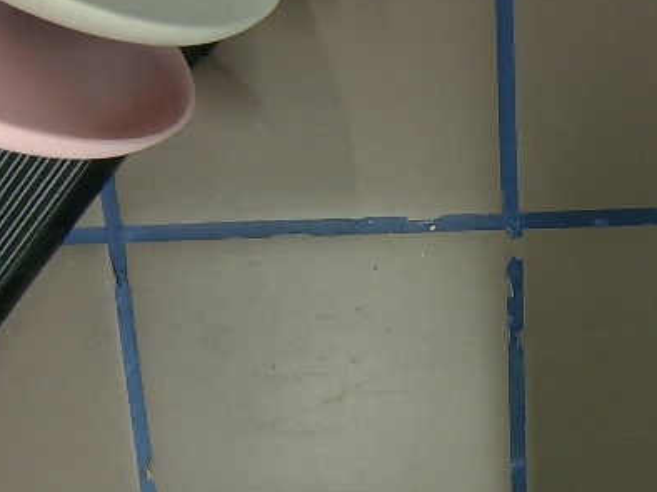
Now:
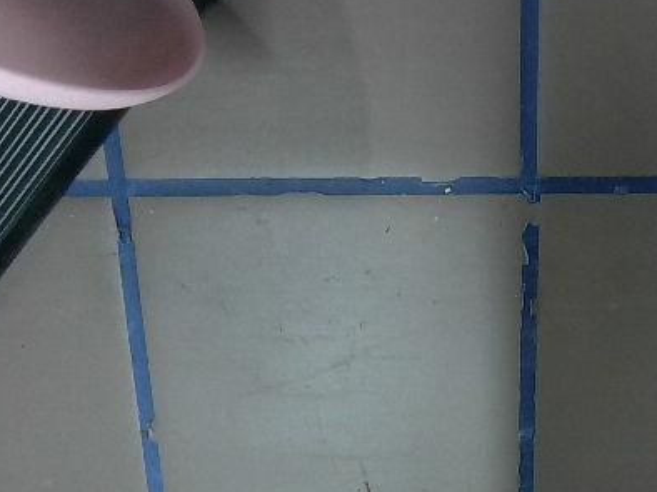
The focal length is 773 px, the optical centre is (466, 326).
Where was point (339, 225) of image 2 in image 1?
[328, 265]
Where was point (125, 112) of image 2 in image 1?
[122, 161]
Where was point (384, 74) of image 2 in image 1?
[368, 119]
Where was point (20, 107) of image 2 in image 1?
[21, 159]
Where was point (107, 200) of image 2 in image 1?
[104, 247]
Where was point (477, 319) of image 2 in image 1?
[466, 352]
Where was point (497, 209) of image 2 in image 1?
[481, 244]
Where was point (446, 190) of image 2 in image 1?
[431, 228]
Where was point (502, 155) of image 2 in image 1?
[485, 193]
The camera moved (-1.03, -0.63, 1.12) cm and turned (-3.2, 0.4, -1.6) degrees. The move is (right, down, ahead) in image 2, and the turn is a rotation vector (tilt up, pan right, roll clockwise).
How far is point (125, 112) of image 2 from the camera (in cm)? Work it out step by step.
Match in image 1: (122, 161)
Lens distortion: small
Corrected for the turn = (122, 161) rotated by (3.2, -0.4, 1.6) degrees = (116, 105)
Shift in x = 116 − 125 = -9 px, too small to triangulate
Depth ≈ 43.8 cm
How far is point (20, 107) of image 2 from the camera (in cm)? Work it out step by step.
Match in image 1: (21, 159)
Lens distortion: small
Corrected for the turn = (21, 159) rotated by (3.2, -0.4, 1.6) degrees = (13, 100)
Shift in x = 13 − 20 = -7 px, too small to triangulate
Depth ≈ 41.8 cm
